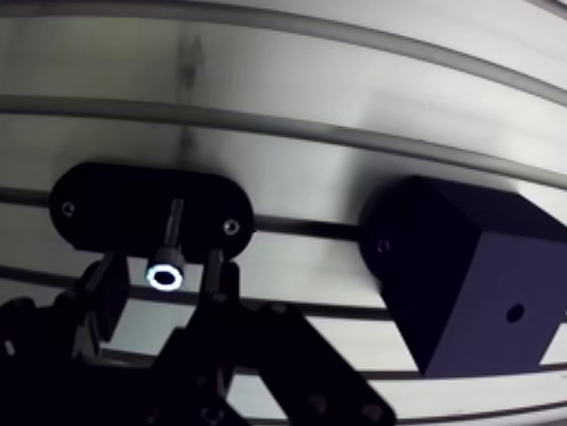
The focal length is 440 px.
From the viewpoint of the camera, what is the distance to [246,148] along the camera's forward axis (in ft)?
0.68

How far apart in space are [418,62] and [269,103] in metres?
0.08

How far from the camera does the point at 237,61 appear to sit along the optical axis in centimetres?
19.0

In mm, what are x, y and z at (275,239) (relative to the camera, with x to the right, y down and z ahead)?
(-4, 14, 226)

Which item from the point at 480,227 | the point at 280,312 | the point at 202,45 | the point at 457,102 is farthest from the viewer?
the point at 457,102

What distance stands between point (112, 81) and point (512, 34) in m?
0.21

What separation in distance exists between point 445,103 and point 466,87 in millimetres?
16

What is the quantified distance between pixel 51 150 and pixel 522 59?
254 mm

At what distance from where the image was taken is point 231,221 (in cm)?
21.0

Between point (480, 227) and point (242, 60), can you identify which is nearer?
point (480, 227)

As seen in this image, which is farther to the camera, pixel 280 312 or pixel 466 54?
pixel 466 54

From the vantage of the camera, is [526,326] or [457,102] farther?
[457,102]

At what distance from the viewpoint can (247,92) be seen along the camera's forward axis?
196 millimetres

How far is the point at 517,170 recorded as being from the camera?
231 millimetres

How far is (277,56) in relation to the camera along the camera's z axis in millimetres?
191

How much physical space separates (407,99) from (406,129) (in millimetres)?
15

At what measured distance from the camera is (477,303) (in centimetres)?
16.8

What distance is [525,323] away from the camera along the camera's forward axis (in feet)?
0.58

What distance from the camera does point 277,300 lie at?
25.0cm

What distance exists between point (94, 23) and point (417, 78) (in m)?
0.16

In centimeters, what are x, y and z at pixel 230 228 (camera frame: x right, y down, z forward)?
(-2.6, 0.7, 21.1)

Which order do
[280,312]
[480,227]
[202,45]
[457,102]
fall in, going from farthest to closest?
1. [457,102]
2. [202,45]
3. [480,227]
4. [280,312]

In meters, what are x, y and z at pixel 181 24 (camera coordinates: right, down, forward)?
(-0.045, -0.086, 0.180)
